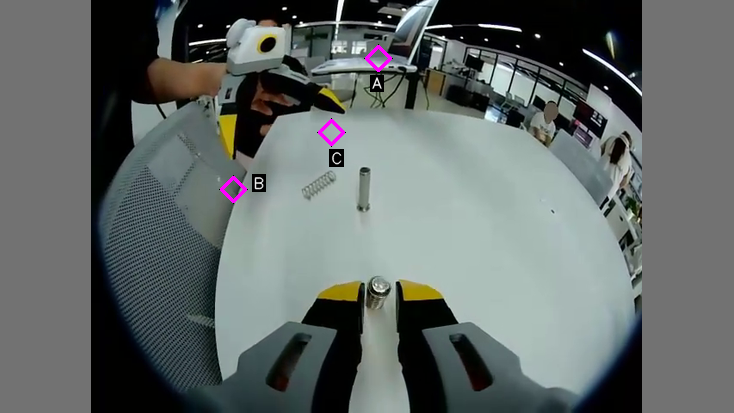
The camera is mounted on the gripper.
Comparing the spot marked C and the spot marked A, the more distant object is the spot marked A.
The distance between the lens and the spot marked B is 23 cm.
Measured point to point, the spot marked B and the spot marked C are 24 cm apart.
